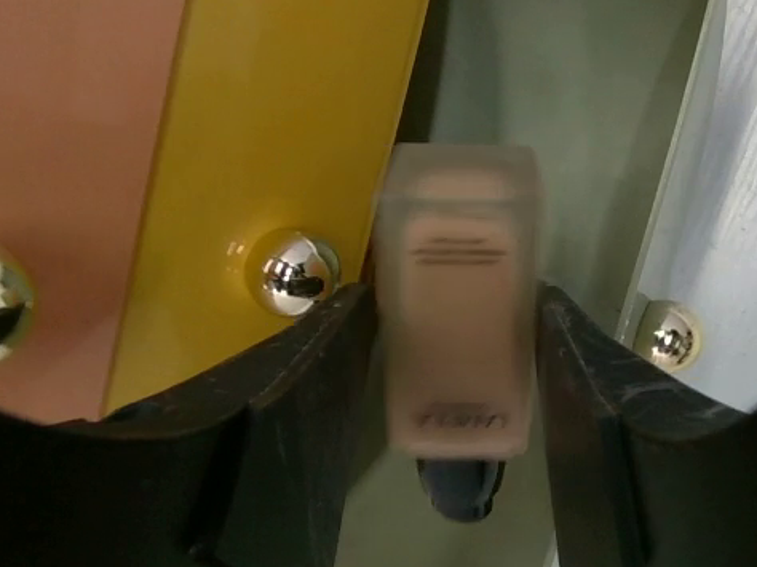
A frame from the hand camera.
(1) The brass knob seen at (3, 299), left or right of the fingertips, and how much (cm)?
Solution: 6.5 centimetres left
